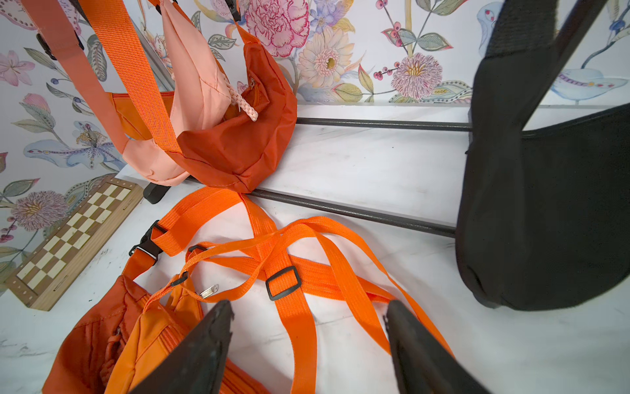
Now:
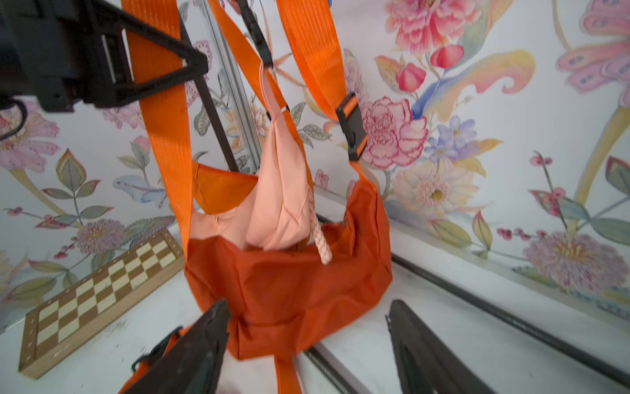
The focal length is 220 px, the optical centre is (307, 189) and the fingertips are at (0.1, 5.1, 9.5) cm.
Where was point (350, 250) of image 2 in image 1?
[266, 97]
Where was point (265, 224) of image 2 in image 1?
[195, 103]
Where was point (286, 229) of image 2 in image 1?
[211, 99]
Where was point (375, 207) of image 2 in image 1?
[267, 59]
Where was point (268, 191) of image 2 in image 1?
[186, 75]
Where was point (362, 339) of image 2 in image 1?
[291, 175]
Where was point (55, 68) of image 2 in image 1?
out of view
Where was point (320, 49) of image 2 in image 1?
out of view
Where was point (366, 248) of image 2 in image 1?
[274, 92]
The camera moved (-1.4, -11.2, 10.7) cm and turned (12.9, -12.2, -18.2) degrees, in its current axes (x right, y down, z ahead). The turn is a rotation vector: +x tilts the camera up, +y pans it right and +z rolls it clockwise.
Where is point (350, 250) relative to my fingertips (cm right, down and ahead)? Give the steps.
Match in image 1: (266, 97)
Lens distortion: small, but non-square pixels can throw off triangulation
Depth ≈ 26.6 cm
Right of the camera ≈ 5.2 cm
Down from the camera ≈ 6.9 cm
From the fingertips = (right, down, depth) − fingertips = (5.2, 6.9, 26.6) − (0.1, 5.1, 9.5) = (5.1, 1.8, 17.1) cm
Between the fingers? no
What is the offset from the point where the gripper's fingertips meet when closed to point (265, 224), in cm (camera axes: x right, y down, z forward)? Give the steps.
Match in image 1: (195, 103)
Lens distortion: small, but non-square pixels can throw off triangulation
Depth ≈ 25.1 cm
Right of the camera ≈ -4.8 cm
Down from the camera ≈ 3.7 cm
From the fingertips = (right, down, depth) − fingertips = (-4.8, 3.7, 25.1) − (0.1, 5.1, 9.5) = (-4.9, -1.4, 15.6) cm
Between the fingers? no
